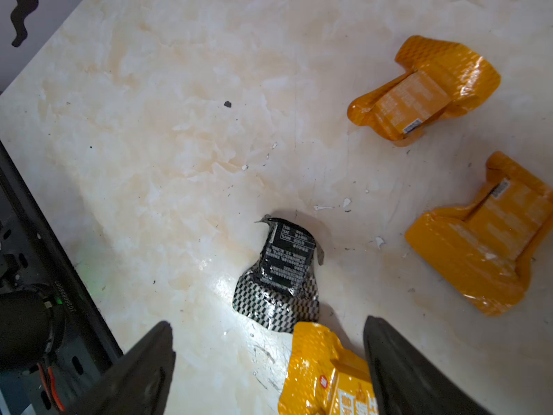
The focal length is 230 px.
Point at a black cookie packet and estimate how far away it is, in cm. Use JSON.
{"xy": [276, 297], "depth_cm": 17.0}
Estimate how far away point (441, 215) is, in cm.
16.1
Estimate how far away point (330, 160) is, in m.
0.19
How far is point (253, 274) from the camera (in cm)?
18.0
